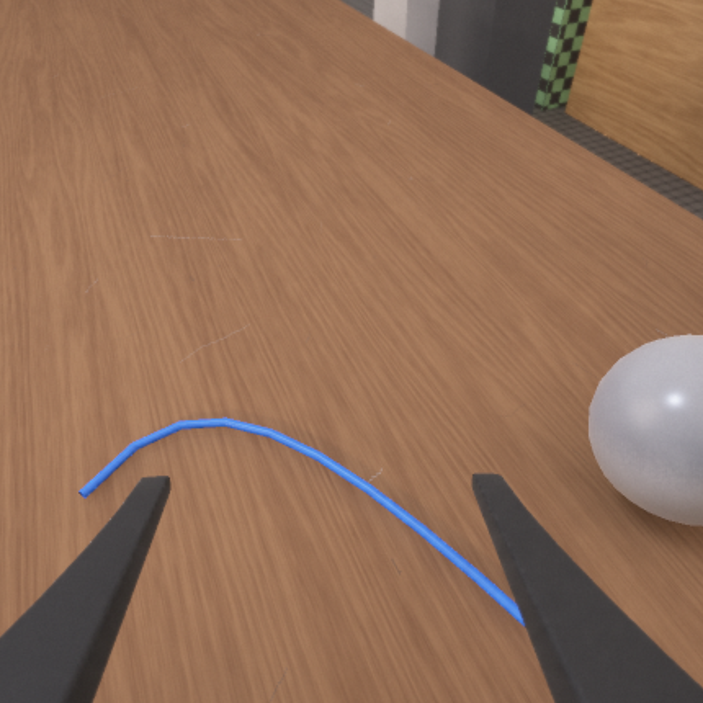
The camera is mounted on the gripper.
Query: Say whether the arm needs to shift left or right to align with the ball. Use a full sentence.
Result: In this image, the ball sits on the gripper's right.
Query: Which way, and how far, should the hand shift sideways to be centered on pixel (x=370, y=488) (cm)? Use a full sentence.
Result: Laterally, pixel (x=370, y=488) lies away from the gripper tips by 2.0 cm right.
Query: What up/down adjustment of the end effector, in its own frame, centers it on pixel (x=370, y=488) (cm)? Use a full sentence.
Result: The tool-frame vertical offset from the gripper line to pixel (x=370, y=488) comes out to 5.8 cm down.
Query: How far does the hand have to reach forward to get level with the ball (cm)? Use a full sentence.
Result: Counting only the direction the gripper points, the ball is ahead of the jaw tips by 4.4 cm.
Query: Along the approach direction, how far must the gripper still advance to reach pixel (x=370, y=488) (cm)? Use a full sentence.
Result: The remaining forward travel before the fingers are even with pixel (x=370, y=488) is 8.1 cm.
